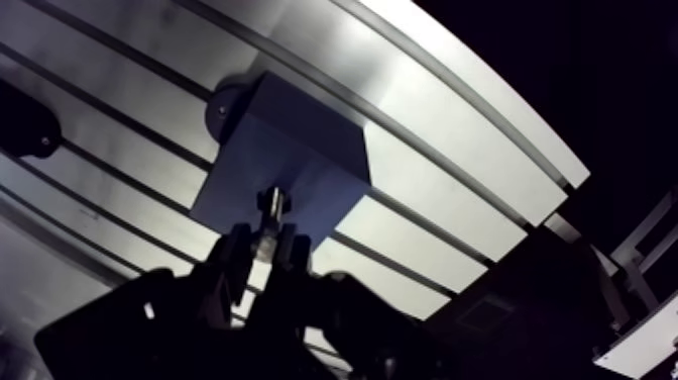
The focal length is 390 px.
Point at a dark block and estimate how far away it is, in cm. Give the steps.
Pixel: (293, 148)
Edges: (226, 142), (347, 212)
Apparent size = √((347 − 226)² + (212 − 142)²) = 140 px
Real size ≈ 7.3 cm
Depth = focal length × real size ÷ apparent size = 390 × 7.3 ÷ 140 = 20.3 cm
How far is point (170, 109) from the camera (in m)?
0.245
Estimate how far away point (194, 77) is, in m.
0.231
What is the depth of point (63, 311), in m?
0.369
